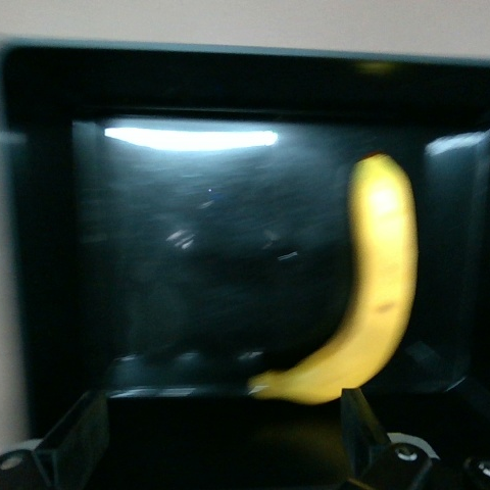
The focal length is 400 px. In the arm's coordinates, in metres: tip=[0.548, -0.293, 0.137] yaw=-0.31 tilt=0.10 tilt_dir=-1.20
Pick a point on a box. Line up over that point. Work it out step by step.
Box: at (34, 255)
Where the gripper would land: (225, 300)
Error right in the picture ≈ -0.108 m
Error up in the picture ≈ 0.051 m
Picture right, in the arm's axes = (cos(yaw), sin(yaw)) = (cos(-0.31), sin(-0.31)) = (0.952, -0.305)
Picture up, in the arm's axes = (-sin(yaw), cos(yaw)) = (0.305, 0.952)
Move = error right × picture right + error up × picture up = -0.108 × (0.952, -0.305) + 0.051 × (0.305, 0.952) = (-0.087, 0.081) m
New position = tip + move = (0.548, -0.293) + (-0.087, 0.081) = (0.461, -0.212) m
Distance to move = √((-0.087)² + 0.081²) = 0.119 m
Lined up to begin with (within 0.02 m)? 0.119 ≥ 0.02, so no
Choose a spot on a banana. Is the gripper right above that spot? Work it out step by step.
Banana: at (378, 291)
Where the gripper would land: (225, 300)
Error right in the picture ≈ 0.106 m
Error up in the picture ≈ 0.012 m
Picture right, in the arm's axes = (cos(yaw), sin(yaw)) = (cos(-0.31), sin(-0.31)) = (0.952, -0.305)
Picture up, in the arm's axes = (-sin(yaw), cos(yaw)) = (0.305, 0.952)
Move = error right × picture right + error up × picture up = 0.106 × (0.952, -0.305) + 0.012 × (0.305, 0.952) = (0.105, -0.021) m
New position = tip + move = (0.548, -0.293) + (0.105, -0.021) = (0.653, -0.314) m
Distance to move = √(0.105² + (-0.021)²) = 0.107 m
Lined up (within 0.02 m)? 0.107 ≥ 0.02, so no
